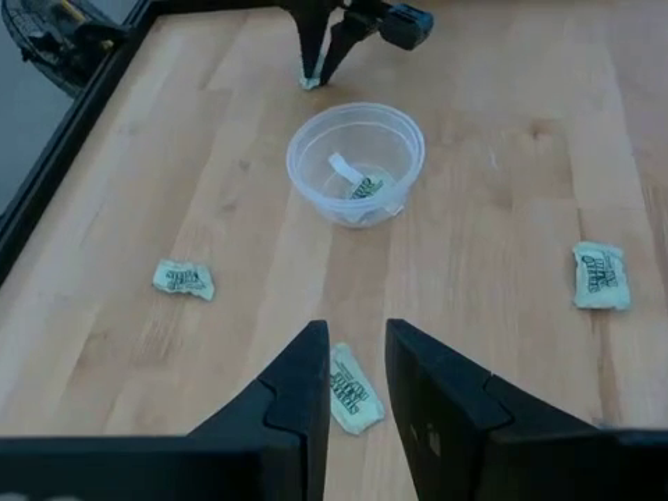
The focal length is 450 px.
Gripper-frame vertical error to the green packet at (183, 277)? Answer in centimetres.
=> down: 9.0
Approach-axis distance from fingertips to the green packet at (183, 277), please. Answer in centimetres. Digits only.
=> 24.9
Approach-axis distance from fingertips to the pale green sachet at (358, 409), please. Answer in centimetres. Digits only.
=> 14.6
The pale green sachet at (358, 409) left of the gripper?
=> No.
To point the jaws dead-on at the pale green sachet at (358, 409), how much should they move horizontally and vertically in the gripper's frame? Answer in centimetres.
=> right: 2.0, then down: 14.0
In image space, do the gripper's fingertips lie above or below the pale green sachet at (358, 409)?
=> Above.
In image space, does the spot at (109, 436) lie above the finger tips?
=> No.
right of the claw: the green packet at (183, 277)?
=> No.
